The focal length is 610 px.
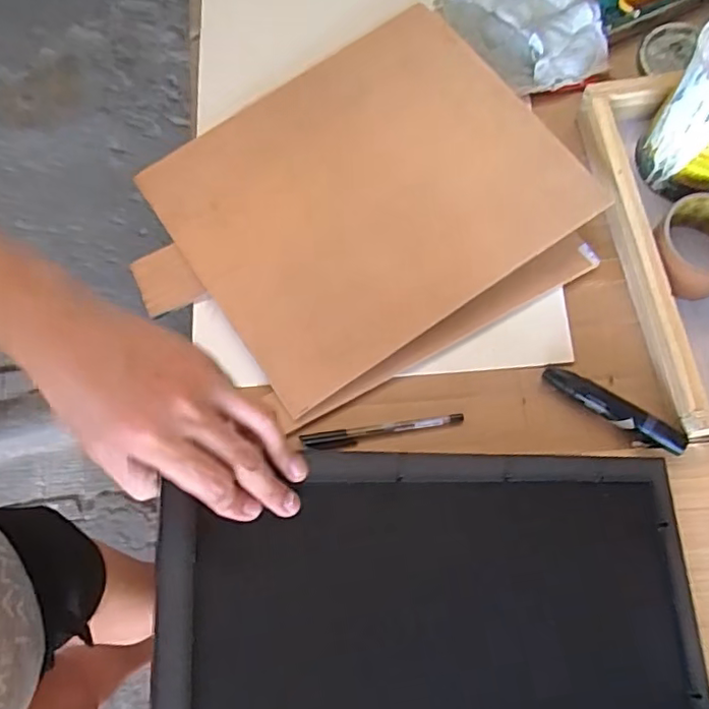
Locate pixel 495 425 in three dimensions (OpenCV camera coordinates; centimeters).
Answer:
(12.7, 6.4, 53.4)

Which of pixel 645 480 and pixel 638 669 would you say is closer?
pixel 638 669

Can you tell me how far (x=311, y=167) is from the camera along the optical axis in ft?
1.916

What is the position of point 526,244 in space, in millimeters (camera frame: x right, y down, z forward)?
(155, -98, 544)

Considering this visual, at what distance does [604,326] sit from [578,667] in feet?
1.000

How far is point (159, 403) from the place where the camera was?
0.319 m

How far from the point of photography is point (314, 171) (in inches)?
22.96

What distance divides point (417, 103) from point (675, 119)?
24.5cm

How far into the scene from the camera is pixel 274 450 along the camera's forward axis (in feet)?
1.166

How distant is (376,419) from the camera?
21.35 inches

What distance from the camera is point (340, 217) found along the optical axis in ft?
1.876

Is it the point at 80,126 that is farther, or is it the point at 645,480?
the point at 80,126

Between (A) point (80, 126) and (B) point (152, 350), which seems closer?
(B) point (152, 350)

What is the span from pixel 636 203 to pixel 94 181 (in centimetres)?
143.2

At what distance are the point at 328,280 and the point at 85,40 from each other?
5.449ft

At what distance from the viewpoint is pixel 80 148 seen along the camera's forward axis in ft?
5.541

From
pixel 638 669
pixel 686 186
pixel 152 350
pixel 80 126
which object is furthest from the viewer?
pixel 80 126

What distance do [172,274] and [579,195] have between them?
387 mm

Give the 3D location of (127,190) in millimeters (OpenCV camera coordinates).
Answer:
(-564, -406, 1613)

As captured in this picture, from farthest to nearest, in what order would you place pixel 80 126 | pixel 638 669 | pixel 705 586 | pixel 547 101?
pixel 80 126
pixel 547 101
pixel 705 586
pixel 638 669

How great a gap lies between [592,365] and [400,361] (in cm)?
18.0

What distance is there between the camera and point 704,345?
1.827ft

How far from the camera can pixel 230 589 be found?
0.383 metres
